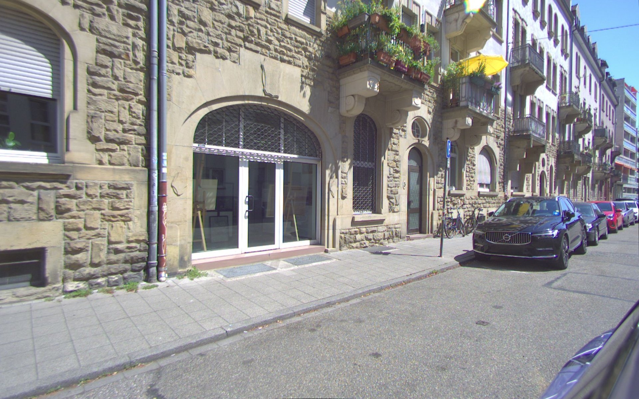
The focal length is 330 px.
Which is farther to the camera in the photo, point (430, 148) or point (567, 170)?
point (567, 170)

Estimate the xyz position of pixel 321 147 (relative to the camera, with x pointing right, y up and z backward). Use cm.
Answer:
(17, 119, -848)

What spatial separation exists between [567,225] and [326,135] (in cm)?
578

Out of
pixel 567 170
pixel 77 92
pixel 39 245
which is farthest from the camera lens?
pixel 567 170

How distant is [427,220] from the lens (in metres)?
11.8

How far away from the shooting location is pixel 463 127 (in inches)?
532

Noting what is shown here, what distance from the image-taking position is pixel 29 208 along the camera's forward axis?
173 inches

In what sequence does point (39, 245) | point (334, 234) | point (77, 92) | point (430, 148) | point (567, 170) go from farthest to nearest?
point (567, 170), point (430, 148), point (334, 234), point (77, 92), point (39, 245)

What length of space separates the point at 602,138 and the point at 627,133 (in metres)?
32.0

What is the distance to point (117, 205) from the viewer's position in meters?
5.09

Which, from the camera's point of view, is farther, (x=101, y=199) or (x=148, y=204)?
(x=148, y=204)

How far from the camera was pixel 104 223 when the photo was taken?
196 inches

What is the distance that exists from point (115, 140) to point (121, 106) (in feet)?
1.70

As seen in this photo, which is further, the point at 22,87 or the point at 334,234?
the point at 334,234

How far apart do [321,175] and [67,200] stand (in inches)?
211

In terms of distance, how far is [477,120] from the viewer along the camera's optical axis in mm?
13292

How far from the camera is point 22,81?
4548 mm

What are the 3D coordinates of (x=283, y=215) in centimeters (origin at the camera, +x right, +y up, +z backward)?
(-75, -46, -779)

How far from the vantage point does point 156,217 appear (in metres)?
5.45

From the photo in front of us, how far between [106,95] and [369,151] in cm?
700

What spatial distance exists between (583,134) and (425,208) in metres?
28.1

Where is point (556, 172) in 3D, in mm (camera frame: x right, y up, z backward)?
(17500, 1641, -23918)

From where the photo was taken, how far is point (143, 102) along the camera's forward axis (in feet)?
17.8
